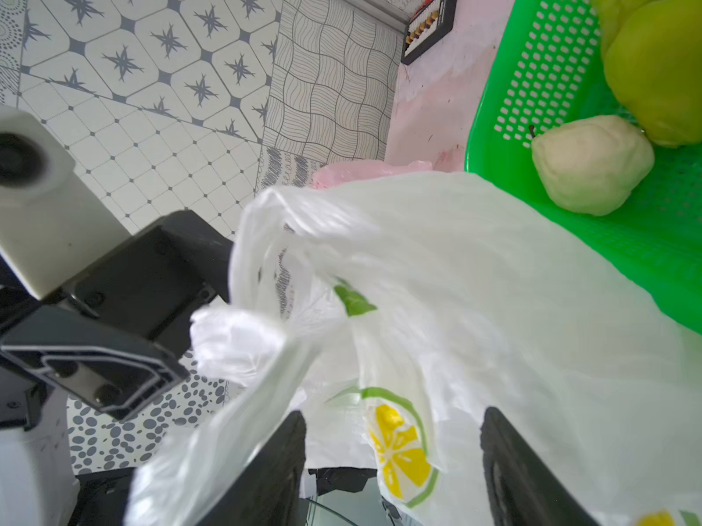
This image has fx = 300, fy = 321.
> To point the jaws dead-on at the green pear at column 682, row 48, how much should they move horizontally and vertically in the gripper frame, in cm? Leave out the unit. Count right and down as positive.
17.5, -11.4
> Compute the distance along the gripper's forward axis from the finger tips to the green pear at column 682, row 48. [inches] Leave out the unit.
5.9
